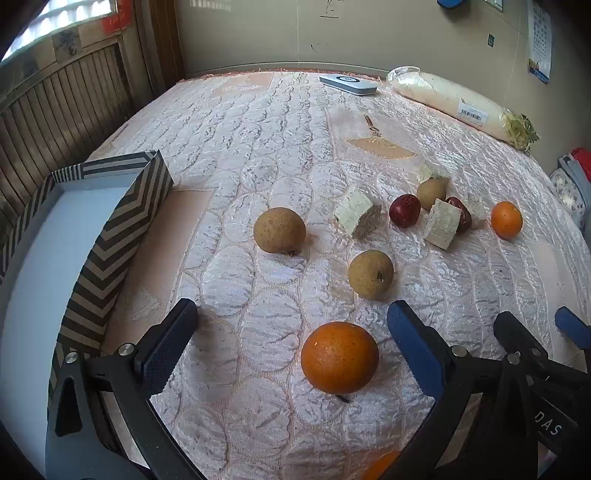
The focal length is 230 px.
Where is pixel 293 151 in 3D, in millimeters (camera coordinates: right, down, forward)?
(1, -82, 195)

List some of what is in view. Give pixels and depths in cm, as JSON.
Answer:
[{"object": "striped open box", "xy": [121, 229], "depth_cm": 11.3}, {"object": "orange", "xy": [338, 357], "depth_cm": 7.3}]

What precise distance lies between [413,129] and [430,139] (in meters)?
0.027

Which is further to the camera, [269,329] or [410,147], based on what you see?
[410,147]

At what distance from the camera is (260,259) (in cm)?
13.0

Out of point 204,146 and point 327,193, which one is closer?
point 327,193

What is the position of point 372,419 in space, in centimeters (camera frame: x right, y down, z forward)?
(3.8, 8.4, 7.8)

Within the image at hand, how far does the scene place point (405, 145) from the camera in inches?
8.35

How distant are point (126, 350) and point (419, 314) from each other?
0.462ft

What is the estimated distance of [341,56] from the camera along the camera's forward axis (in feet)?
1.629

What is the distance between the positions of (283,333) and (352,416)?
5.5 cm

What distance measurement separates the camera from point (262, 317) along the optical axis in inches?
4.35

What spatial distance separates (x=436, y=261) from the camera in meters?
0.127

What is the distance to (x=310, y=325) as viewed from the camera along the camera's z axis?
4.25 inches

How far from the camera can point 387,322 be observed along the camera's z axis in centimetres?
10.6

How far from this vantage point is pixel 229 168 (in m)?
0.181

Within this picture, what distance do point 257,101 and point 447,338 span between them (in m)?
0.343

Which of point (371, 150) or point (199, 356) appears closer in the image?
point (199, 356)
